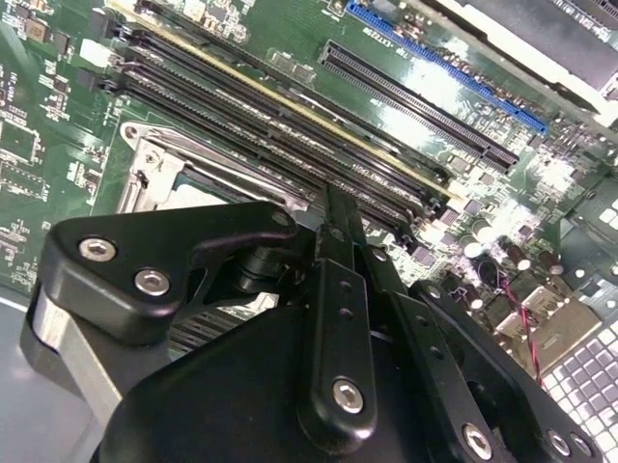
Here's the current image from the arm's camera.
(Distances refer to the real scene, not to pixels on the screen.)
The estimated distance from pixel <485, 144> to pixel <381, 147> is 4.1 cm.
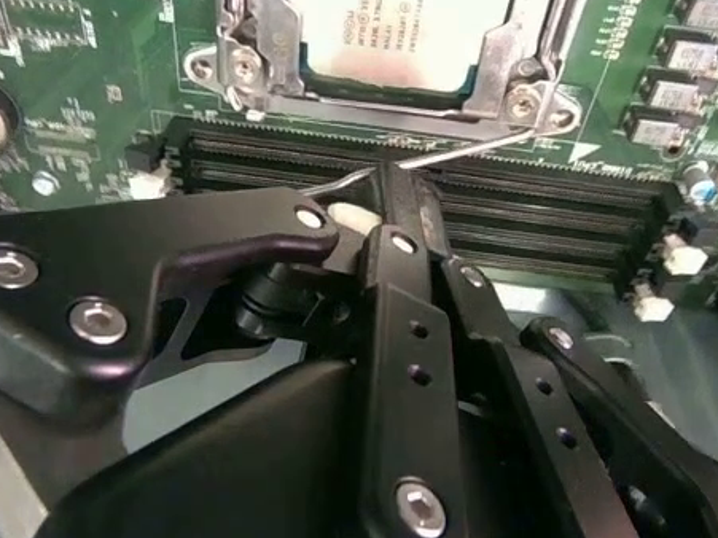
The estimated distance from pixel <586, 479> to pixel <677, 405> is 12.3 cm.
